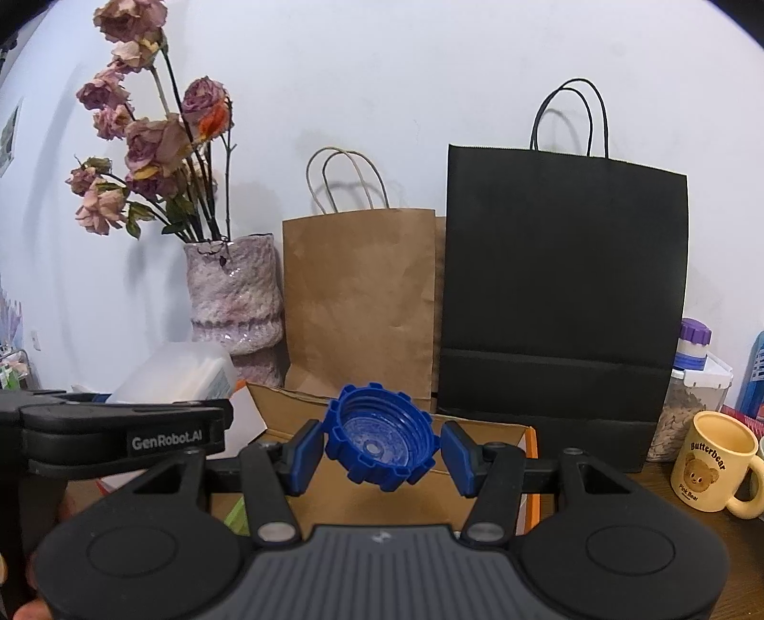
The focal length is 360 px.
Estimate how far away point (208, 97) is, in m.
0.256
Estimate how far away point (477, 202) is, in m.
0.308
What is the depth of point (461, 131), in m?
0.379
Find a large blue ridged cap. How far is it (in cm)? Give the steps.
Pixel: (386, 442)
Edge pixels: (338, 398), (421, 477)
Size in pixels = sqrt((421 - 338)^2 + (477 - 398)^2) = 115 px
Physical size: about 4.7 cm
Depth = focal length * physical size / size in pixels = 360 * 4.7 / 115 = 14.7 cm
